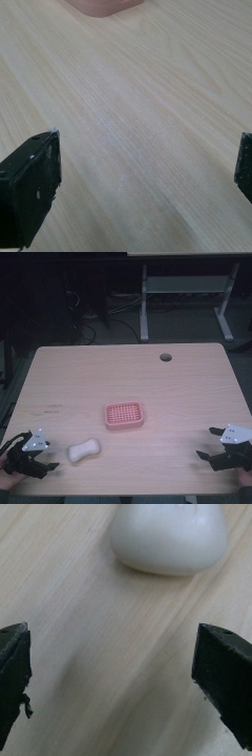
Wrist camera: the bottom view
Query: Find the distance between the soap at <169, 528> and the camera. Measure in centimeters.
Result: ~10.9cm
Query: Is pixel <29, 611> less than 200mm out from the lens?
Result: yes
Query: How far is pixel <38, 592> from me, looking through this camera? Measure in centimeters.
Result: ~13.3cm
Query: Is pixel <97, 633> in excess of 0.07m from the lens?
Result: yes
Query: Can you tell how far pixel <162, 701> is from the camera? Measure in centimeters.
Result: ~12.2cm
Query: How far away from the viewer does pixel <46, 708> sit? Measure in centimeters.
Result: ~12.0cm
